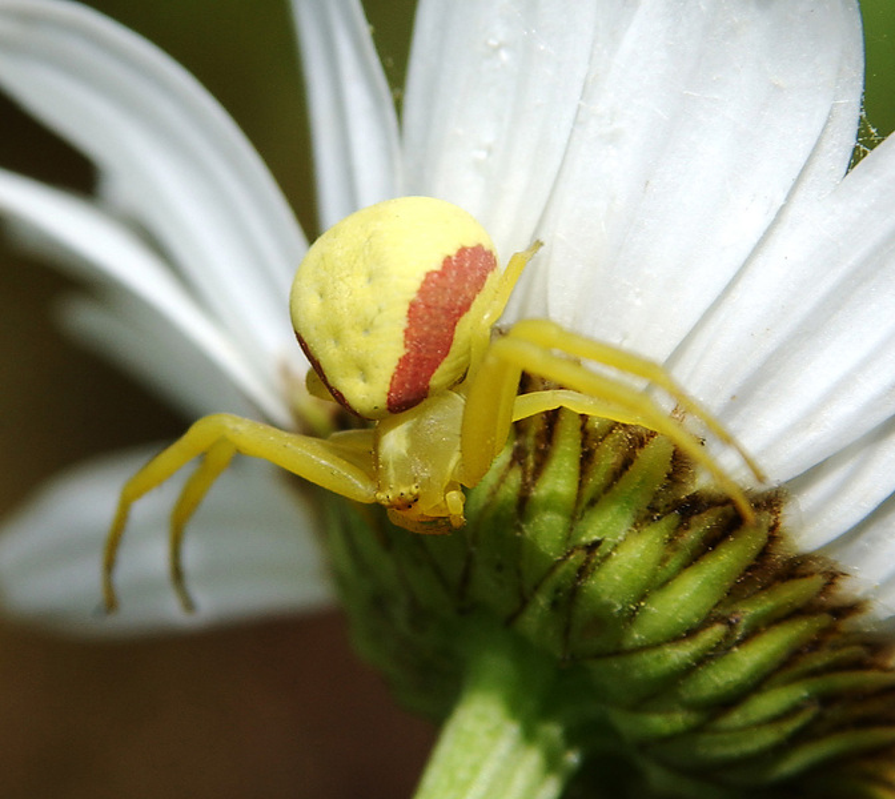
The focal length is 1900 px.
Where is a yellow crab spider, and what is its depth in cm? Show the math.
Position in the image: (417, 378)
Opposite edges: (129, 480), (651, 362)
Size in pixels = √((651 - 129)² + (480 - 362)²) = 535 px
Physical size ≈ 1.7 cm
Depth = focal length · physical size / size in pixels = 1900 · 1.7 / 535 = 6.0 cm
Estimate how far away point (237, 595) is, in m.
0.087
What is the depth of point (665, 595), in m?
0.061
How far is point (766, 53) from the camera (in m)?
0.058
